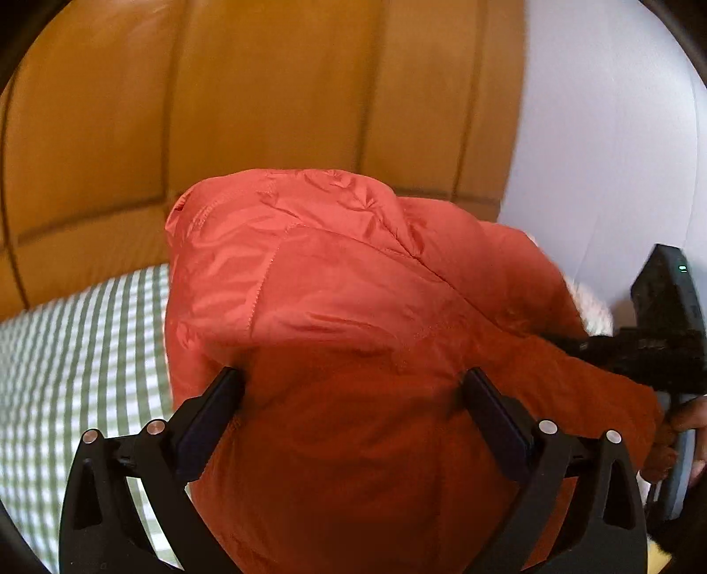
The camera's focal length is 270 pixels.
Q1. Calculate the distance from the point at <144, 398> to the point at <190, 419>. In metres, please. No need to be exact. Just the number.
A1. 0.22

Q2. Calculate the distance from the point at <359, 110> to the point at <461, 105>. In metres, please. No need to be exact. Just the number.
A2. 0.38

Q3. Calculate the distance from the point at <391, 156> to the point at <547, 428>. In metres, please. No need to be exact. Just the number.
A3. 0.66

Q4. What is the distance between the camera and the point at <391, 156> (metres)? No need to be exact. Just the number.
A4. 0.60

Q5. What distance separates the point at <415, 117> from the camera (metres)? No need to be exact. Just the number.
A5. 0.57

Q6. Quick one: depth of the point at <359, 110> (metres)? No need to be exact. Just the number.
A6. 0.48

Q7. From where this photo was taken, how far away is the point at <190, 419> (metres)? No need to be exact. Just the number.
A7. 0.07

Q8. What's the depth of the point at <144, 398> in this frame (metres)? No need to be exact. Just the number.
A8. 0.20

